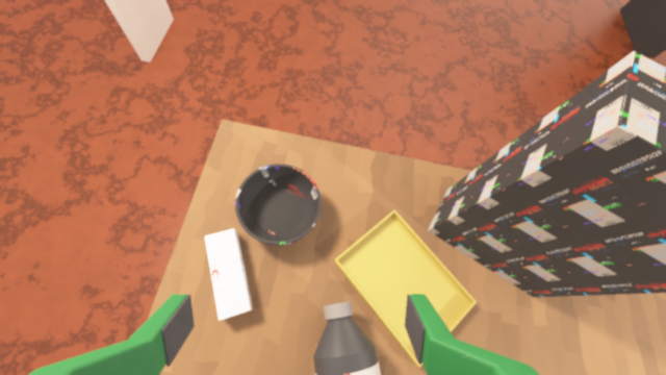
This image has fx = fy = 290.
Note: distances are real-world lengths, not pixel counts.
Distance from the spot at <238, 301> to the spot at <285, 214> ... 0.115 meters
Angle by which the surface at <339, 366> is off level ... 20 deg
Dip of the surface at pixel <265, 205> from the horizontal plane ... 0 deg
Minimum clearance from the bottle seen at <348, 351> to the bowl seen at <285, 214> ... 0.076 meters
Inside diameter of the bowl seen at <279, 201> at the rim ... 0.093 meters
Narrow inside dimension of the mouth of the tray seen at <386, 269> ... 0.100 meters
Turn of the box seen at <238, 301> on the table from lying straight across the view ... 72 deg
